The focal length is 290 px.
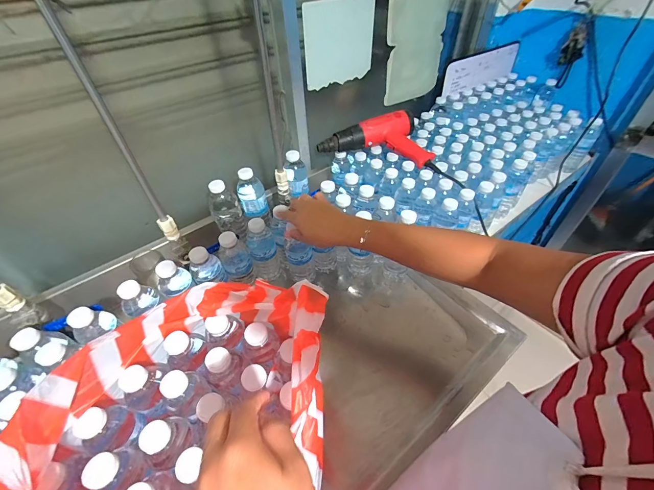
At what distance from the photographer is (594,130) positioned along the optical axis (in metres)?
0.882

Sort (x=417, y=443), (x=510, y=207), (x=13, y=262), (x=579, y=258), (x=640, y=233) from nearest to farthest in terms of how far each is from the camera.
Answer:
(x=579, y=258), (x=417, y=443), (x=13, y=262), (x=510, y=207), (x=640, y=233)

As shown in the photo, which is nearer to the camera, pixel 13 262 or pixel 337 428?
pixel 337 428

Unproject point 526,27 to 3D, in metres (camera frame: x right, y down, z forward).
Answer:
(0.667, -0.730, 0.975)

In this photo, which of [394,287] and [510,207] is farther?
[510,207]

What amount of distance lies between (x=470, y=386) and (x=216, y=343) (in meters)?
0.447

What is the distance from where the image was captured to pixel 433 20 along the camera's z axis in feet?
2.587

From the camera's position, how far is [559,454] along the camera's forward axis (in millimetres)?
207

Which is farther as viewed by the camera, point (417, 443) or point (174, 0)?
point (174, 0)

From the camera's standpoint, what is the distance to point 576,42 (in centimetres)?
91.1

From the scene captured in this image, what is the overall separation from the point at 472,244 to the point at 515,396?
0.192 meters

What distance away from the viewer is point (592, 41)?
890 mm

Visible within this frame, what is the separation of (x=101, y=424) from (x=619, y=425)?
502 mm

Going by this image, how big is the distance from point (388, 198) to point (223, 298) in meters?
0.368

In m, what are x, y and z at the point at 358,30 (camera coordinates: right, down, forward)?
(0.075, -0.513, 0.697)

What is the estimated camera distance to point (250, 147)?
2.470 feet

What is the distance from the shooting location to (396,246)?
0.438 meters

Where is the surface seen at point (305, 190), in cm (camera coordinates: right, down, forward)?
(-5.2, -13.4, 71.9)

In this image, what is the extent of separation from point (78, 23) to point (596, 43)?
4.557 feet

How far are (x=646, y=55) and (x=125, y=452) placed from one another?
1439mm

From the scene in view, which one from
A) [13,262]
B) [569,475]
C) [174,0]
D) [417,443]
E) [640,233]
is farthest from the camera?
[640,233]

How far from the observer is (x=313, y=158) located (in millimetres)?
808

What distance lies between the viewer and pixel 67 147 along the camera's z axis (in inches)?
25.85
